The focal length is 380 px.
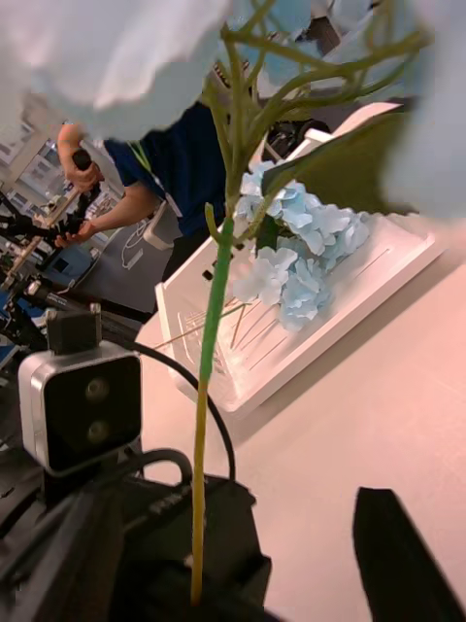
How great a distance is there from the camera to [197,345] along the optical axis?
0.588 m

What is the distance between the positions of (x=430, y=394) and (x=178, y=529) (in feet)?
1.042

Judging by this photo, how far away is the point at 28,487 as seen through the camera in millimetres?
182

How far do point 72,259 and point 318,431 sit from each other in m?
4.657

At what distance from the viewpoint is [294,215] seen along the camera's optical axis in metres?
0.470

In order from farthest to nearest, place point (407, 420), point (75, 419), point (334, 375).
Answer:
point (334, 375)
point (407, 420)
point (75, 419)

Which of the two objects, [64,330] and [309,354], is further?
[309,354]

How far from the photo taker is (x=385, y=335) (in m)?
0.445

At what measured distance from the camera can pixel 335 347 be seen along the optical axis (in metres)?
0.486

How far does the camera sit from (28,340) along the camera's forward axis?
1074 millimetres

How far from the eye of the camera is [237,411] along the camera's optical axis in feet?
1.609

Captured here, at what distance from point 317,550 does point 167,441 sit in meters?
0.312

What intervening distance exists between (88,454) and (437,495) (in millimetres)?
310

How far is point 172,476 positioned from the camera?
22.24 inches

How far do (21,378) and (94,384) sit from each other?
0.027 meters

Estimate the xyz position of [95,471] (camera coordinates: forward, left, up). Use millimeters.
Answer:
(154, 54, -65)

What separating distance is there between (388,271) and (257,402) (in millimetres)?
225

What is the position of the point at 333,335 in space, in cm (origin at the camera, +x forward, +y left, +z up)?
(45.6, -12.6, -2.8)

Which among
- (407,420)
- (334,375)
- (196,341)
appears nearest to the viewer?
(407,420)

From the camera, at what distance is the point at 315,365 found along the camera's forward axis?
49.2 cm

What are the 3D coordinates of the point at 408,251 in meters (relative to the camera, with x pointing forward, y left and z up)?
(0.473, -0.224, 0.076)

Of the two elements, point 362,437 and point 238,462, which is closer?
point 362,437

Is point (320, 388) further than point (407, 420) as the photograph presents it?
Yes
